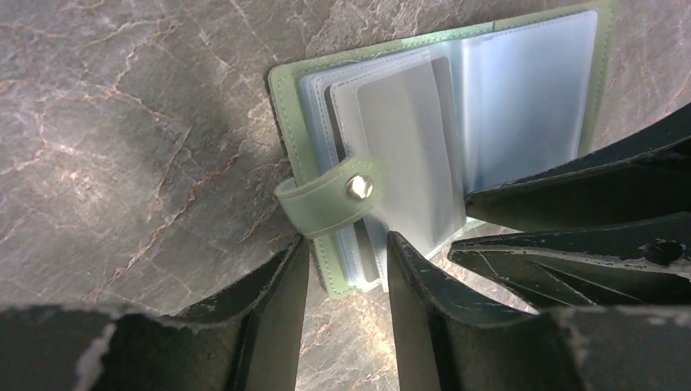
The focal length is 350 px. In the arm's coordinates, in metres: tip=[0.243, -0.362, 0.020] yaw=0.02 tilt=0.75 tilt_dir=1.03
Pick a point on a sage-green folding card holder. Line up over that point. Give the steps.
Sage-green folding card holder: pixel (327, 199)
Going straight down, the gripper lands at: (341, 237)
Gap right in the image ≈ -0.016 m
Gap up in the image ≈ 0.023 m
Image right, in the arm's axes = (cos(yaw), sin(yaw)) = (cos(0.02), sin(0.02)) = (1.000, 0.020)
Image up, in the arm's axes = (-sin(yaw), cos(yaw)) = (-0.020, 1.000)
Move = gap right · image right + gap up · image up = -0.016 · (1.000, 0.020) + 0.023 · (-0.020, 1.000) = (-0.016, 0.023) m
New position = tip + move = (0.243, -0.362) + (-0.016, 0.023) = (0.227, -0.339) m
Distance to move = √((-0.016)² + 0.023²) = 0.028 m
Lined up already (within 0.02 m)? 0.028 ≥ 0.02, so no
